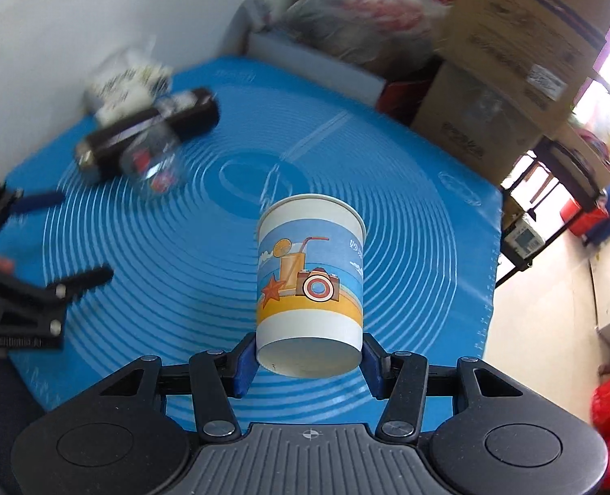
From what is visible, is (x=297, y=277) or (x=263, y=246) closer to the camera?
(x=297, y=277)

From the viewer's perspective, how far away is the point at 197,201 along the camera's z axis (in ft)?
1.071

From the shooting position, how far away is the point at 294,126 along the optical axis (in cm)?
45.4

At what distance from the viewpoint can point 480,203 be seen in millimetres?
463

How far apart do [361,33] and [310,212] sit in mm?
573

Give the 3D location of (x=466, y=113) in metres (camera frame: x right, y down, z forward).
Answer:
(0.315, -0.274, 0.501)

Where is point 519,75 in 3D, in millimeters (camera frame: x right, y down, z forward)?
(332, -281, 333)

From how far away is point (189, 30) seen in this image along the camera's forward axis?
47.1 centimetres

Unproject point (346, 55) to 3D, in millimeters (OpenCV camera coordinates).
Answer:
(81, -400, 534)

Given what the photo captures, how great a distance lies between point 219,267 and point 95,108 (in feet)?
1.197

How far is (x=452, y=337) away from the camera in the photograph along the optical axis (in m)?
0.295

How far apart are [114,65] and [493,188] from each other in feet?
2.356

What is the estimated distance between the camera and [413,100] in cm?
60.3

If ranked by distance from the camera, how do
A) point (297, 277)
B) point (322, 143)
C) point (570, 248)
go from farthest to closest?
1. point (570, 248)
2. point (322, 143)
3. point (297, 277)

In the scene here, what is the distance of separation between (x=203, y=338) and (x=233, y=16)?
680 millimetres

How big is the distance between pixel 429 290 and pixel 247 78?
510mm

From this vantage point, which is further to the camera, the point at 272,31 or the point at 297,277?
the point at 272,31

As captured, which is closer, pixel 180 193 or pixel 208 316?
pixel 208 316

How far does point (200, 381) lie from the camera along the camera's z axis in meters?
0.076

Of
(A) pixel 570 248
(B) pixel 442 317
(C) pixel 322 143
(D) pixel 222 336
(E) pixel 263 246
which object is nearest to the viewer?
(E) pixel 263 246

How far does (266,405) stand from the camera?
22.1cm

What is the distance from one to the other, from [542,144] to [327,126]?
0.453 m

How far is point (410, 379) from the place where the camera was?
7.7cm
